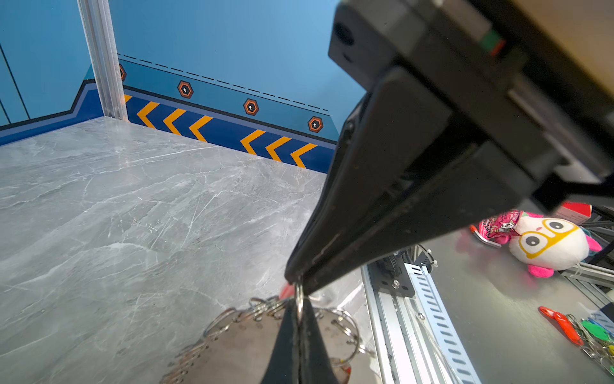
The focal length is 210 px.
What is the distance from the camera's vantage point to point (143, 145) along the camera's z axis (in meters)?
0.530

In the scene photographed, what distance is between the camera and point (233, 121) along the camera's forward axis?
0.659m

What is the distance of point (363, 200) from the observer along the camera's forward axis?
0.232 ft

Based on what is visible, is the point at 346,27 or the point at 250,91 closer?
the point at 346,27

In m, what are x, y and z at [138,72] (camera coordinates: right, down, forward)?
(-0.460, -0.310, 0.618)

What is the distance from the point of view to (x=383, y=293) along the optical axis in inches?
13.52

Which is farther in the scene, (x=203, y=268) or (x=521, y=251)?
(x=521, y=251)

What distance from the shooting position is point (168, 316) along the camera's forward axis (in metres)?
0.247

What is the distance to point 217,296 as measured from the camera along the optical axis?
0.278 m

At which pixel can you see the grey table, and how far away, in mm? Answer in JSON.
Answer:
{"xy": [133, 233], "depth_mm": 324}

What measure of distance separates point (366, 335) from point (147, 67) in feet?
2.595

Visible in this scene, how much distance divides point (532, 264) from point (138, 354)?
725mm

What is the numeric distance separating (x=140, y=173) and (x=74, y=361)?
0.324 m

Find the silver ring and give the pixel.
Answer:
(300, 299)

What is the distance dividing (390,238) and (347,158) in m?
0.030

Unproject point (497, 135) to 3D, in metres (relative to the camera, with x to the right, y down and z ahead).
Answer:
(0.052, -0.013, 0.056)

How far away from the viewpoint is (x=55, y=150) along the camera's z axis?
0.438 meters

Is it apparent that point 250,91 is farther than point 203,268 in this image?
Yes

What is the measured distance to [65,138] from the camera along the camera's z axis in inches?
18.82
